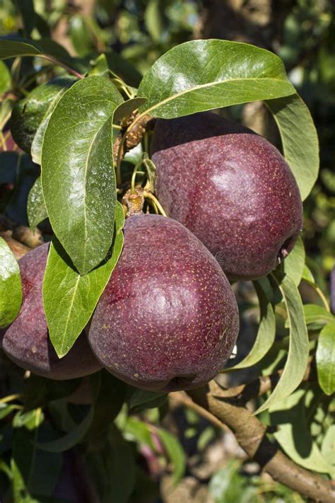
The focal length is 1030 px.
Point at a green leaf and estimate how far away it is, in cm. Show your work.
Pixel: (81, 171)
Opposite edges: (80, 273), (83, 79)
Apparent span = sqrt((83 - 80)^2 + (273 - 79)^2) = 194 px
Actual span ≈ 8.7 cm
Distance = focal length * actual span / apparent span = 1030 * 8.7 / 194 = 46.2 cm
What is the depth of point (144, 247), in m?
0.470
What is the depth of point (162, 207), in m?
0.521
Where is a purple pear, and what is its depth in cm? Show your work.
Pixel: (165, 309)
Opposite edges: (160, 216), (166, 391)
Apparent span = sqrt((166 - 160)^2 + (391 - 216)^2) = 175 px
Actual span ≈ 7.9 cm
Distance = focal length * actual span / apparent span = 1030 * 7.9 / 175 = 46.5 cm
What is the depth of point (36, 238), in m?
0.580
